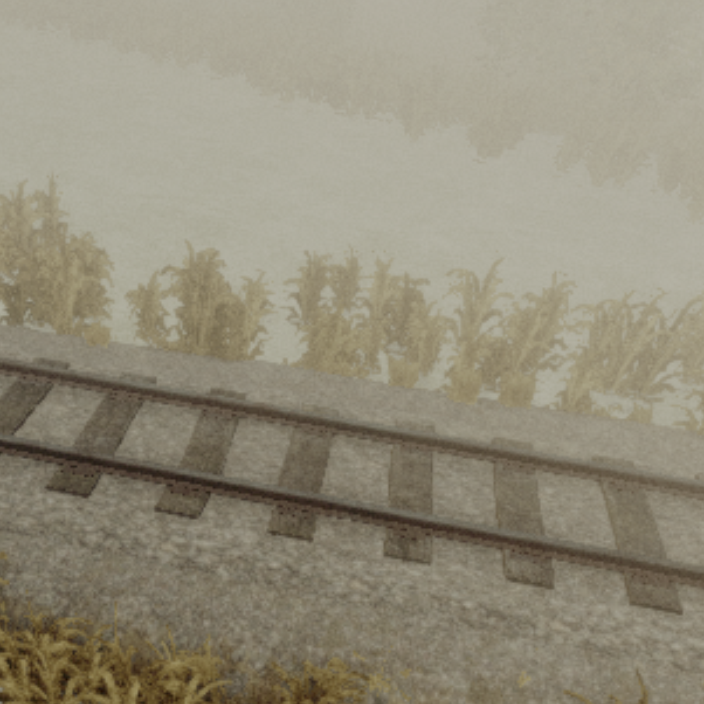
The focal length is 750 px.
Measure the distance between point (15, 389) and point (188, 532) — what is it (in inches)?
132

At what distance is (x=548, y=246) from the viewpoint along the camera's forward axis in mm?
19167

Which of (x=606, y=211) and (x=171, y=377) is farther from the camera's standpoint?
(x=606, y=211)

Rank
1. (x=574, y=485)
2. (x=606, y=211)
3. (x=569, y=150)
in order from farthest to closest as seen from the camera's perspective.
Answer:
1. (x=569, y=150)
2. (x=606, y=211)
3. (x=574, y=485)

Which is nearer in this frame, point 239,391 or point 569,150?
point 239,391

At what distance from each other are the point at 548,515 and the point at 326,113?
22.0 m

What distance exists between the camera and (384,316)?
1350cm

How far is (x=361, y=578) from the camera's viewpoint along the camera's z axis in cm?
731

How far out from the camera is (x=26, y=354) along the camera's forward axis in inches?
390

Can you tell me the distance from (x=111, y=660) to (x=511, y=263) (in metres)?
14.1

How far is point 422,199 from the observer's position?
831 inches

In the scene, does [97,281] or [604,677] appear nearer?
[604,677]

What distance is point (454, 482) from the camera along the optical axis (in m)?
8.87

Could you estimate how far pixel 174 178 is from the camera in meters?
20.5

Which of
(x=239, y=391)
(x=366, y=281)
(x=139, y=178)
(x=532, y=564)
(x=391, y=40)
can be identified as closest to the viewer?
(x=532, y=564)

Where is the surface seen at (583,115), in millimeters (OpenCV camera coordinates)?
(6392, -6488, 24129)

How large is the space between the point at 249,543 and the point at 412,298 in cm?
631

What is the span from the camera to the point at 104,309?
1255cm

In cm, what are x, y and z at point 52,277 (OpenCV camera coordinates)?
(-466, -113, 1139)

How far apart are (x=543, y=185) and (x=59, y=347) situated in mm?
16388

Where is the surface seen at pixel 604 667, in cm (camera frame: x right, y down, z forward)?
(233, 297, 700)

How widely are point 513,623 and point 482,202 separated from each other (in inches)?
617

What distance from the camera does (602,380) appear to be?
42.2 ft
